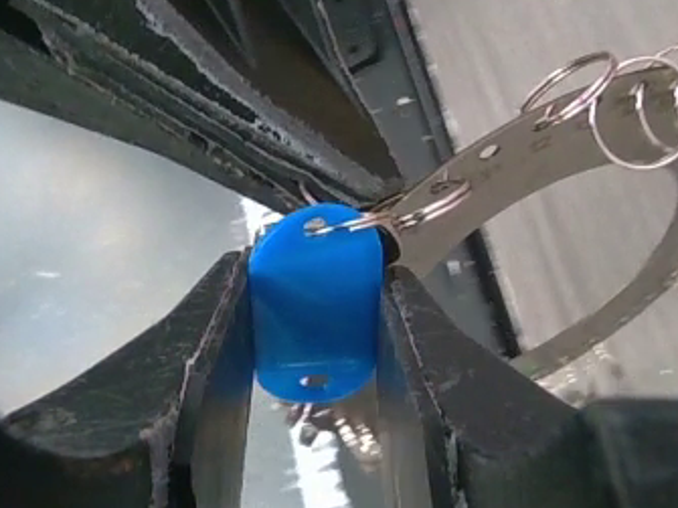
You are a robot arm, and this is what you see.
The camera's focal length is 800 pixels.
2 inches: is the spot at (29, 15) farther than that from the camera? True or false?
True
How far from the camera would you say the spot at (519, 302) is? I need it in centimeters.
39.8 centimeters
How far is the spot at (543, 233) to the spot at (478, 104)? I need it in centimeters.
8.4 centimeters
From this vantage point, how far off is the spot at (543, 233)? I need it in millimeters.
398 millimeters
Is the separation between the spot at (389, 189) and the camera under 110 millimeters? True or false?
False
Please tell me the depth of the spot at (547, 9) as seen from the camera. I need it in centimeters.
42.2 centimeters
